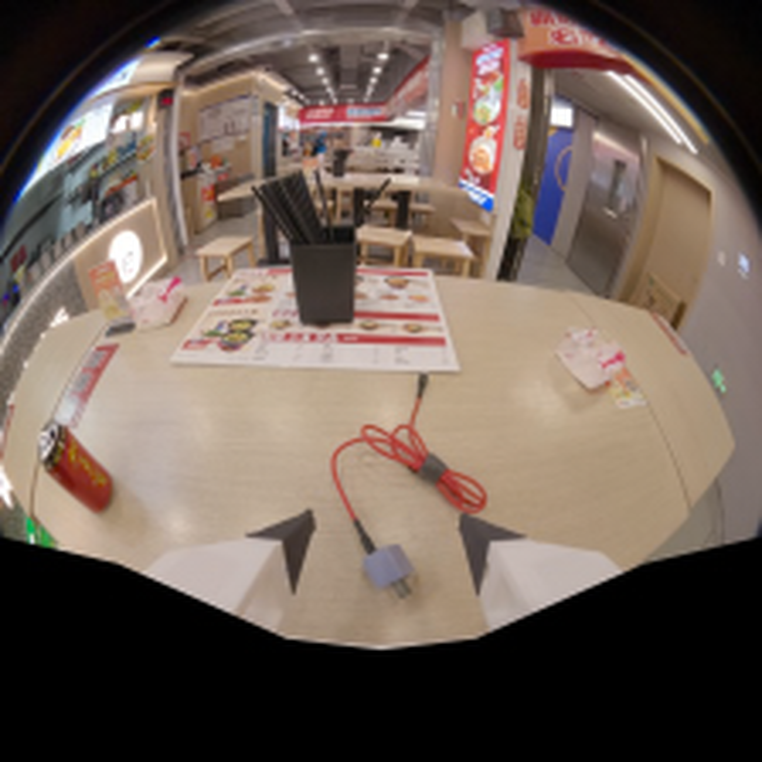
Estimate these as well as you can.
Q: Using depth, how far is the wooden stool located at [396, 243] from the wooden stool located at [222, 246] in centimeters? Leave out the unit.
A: 108.2
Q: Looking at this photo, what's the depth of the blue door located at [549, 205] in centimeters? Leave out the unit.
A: 304.8
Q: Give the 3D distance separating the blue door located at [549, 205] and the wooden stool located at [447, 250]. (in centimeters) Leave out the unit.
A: 300.9
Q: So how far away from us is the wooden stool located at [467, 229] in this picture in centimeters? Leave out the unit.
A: 180.1
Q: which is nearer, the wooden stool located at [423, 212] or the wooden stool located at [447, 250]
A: wooden stool located at [447, 250]
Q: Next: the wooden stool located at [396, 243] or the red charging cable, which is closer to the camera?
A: red charging cable
